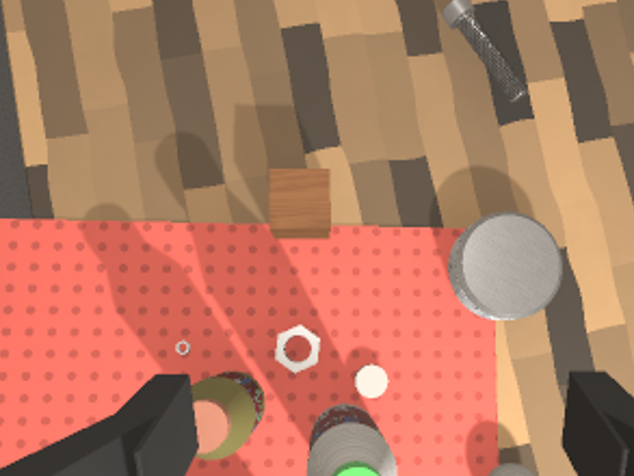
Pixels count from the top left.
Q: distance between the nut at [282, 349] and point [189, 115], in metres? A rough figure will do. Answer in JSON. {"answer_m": 0.21}
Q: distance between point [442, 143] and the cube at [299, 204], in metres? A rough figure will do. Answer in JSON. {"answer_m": 0.14}
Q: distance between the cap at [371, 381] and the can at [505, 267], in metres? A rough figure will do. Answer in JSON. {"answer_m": 0.14}
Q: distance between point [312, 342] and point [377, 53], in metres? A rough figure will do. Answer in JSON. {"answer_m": 0.25}
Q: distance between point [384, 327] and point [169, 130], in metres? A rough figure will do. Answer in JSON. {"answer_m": 0.24}
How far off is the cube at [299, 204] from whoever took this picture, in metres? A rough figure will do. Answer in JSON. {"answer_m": 0.41}
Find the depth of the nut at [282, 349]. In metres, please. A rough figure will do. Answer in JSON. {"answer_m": 0.41}
